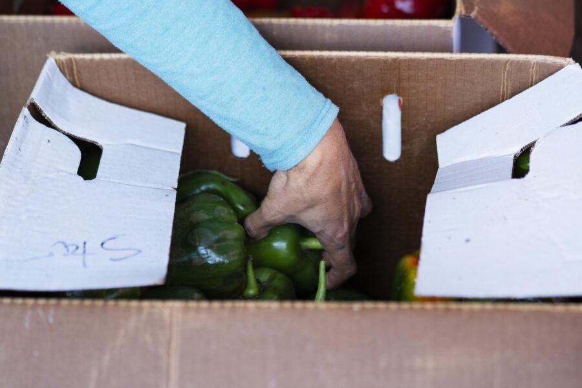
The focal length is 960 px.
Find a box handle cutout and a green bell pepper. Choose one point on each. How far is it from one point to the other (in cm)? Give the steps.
Box handle cutout: at (82, 144), depth: about 81.3 cm
Green bell pepper: at (207, 247), depth: about 83.5 cm
Difference in the image plane: about 13.7 cm
Depth difference = 83.5 - 81.3 = 2.2 cm
Straight-line distance = sqrt(difference in the image plane^2 + depth difference^2) = sqrt(13.7^2 + 2.2^2) = 13.9 cm
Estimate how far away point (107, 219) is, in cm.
70.0
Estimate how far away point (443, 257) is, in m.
0.664
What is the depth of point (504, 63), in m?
0.803
